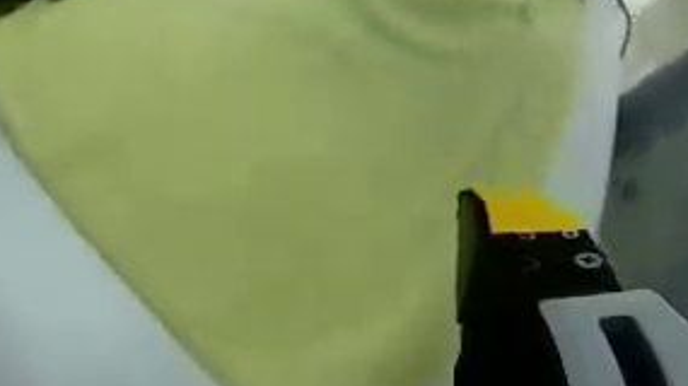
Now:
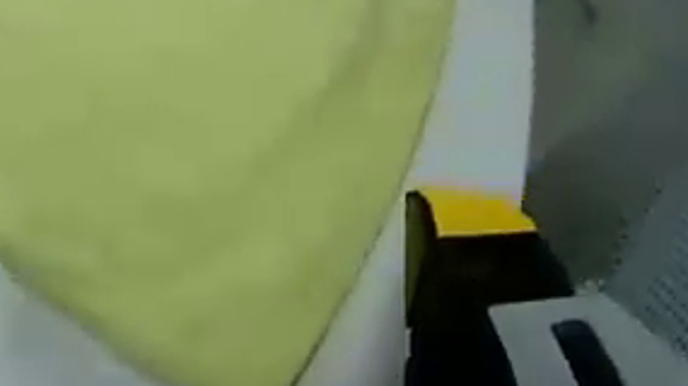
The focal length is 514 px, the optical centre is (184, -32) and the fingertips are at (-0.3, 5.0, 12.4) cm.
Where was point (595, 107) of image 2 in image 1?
[633, 270]
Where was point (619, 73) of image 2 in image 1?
[655, 249]
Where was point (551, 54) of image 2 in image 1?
[612, 214]
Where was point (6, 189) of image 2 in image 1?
[151, 238]
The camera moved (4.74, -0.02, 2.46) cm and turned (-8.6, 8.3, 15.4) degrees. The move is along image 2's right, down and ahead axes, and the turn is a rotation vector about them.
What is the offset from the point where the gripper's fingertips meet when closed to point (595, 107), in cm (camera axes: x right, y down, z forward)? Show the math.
Match in image 1: (633, 270)
Lens distortion: too large to triangulate
Estimated depth ≈ 15.0 cm
Right of the camera ≈ 16.4 cm
Down from the camera ≈ 5.5 cm
From the fingertips = (right, down, depth) − fingertips = (16.4, 5.5, 15.0) − (-0.3, 5.0, 12.4) = (16.7, 0.5, 2.6) cm
Between the fingers? no
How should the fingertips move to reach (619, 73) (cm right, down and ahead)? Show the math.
Match in image 1: (655, 249)
Lens distortion: too large to triangulate
Estimated depth ≈ 15.0 cm
Right of the camera ≈ 17.8 cm
Down from the camera ≈ 4.3 cm
From the fingertips = (right, down, depth) − fingertips = (17.8, 4.3, 15.0) − (-0.3, 5.0, 12.4) = (18.1, -0.7, 2.6) cm
Between the fingers? no
